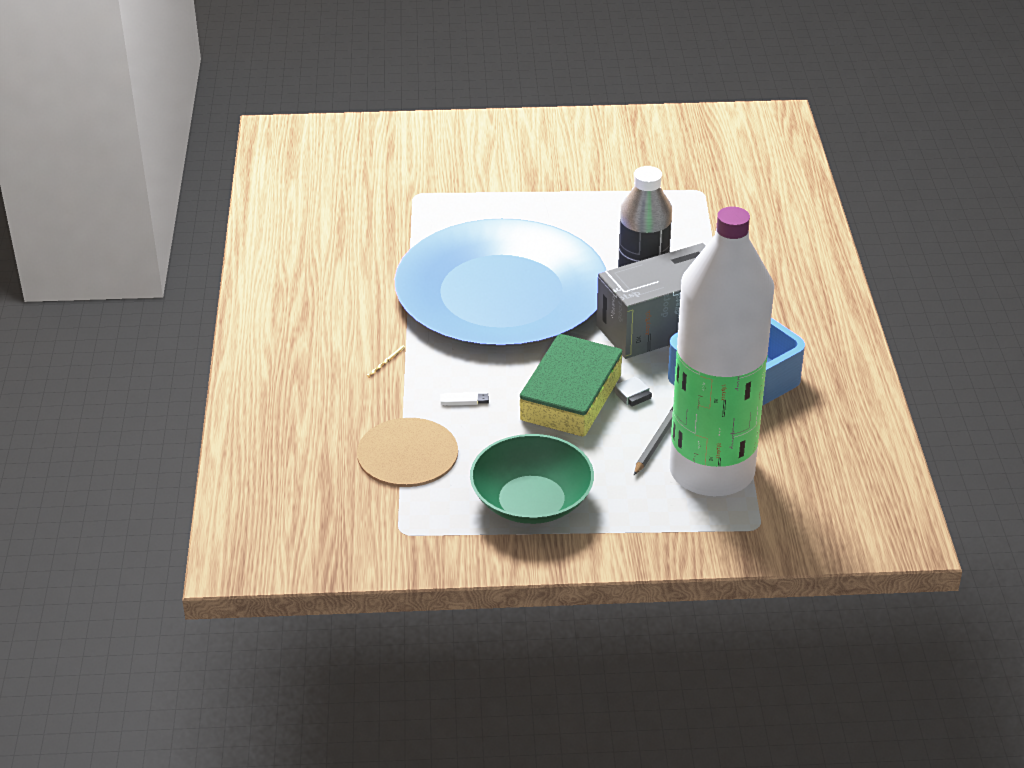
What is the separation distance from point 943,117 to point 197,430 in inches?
67.69

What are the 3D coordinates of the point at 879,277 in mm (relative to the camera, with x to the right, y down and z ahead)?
(673, -195, 3461)

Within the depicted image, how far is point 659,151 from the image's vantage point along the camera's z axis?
2.407 m

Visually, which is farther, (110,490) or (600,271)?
(110,490)

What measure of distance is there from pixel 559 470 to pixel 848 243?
545 mm

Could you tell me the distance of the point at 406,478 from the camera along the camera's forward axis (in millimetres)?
1922

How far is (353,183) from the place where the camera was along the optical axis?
7.716ft

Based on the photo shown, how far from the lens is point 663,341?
208.8 cm

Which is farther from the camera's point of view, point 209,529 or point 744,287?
point 209,529

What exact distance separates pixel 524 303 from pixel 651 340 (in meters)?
0.163

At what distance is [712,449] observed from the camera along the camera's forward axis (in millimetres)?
1867

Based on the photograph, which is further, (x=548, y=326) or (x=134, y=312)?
(x=134, y=312)

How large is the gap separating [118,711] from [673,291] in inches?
43.60

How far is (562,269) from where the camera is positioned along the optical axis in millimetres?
2196

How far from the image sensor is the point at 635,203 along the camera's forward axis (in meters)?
2.105

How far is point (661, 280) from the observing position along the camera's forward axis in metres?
2.067

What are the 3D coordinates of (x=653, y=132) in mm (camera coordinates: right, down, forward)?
(183, -325, 2442)
